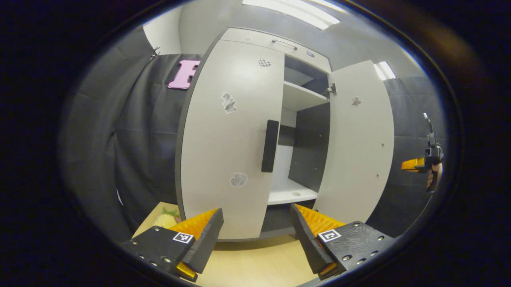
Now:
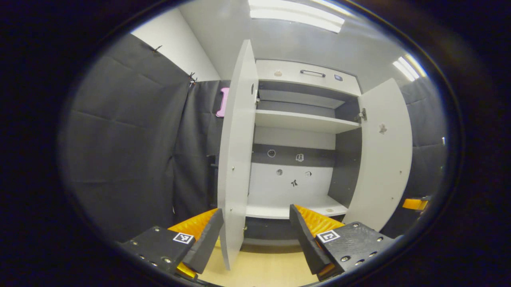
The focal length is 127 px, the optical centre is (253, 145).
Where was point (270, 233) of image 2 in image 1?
hidden
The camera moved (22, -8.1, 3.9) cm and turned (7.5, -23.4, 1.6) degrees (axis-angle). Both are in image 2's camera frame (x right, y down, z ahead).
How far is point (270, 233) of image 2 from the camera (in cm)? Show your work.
Same point in image 1: hidden, so can't triangulate
Depth: about 57.2 cm
